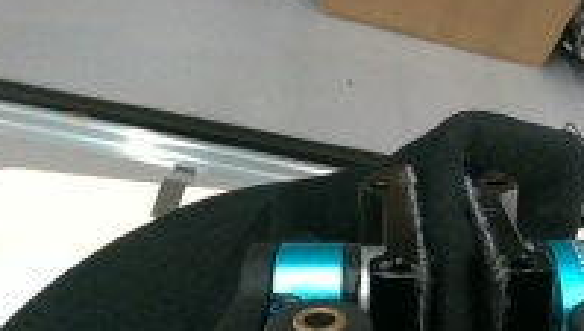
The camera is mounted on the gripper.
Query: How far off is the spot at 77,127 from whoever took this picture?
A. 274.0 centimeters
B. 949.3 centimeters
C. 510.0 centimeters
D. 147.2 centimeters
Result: D
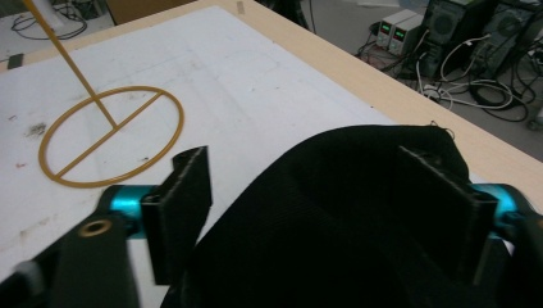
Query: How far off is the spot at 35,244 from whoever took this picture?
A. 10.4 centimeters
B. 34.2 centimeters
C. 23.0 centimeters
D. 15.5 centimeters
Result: C
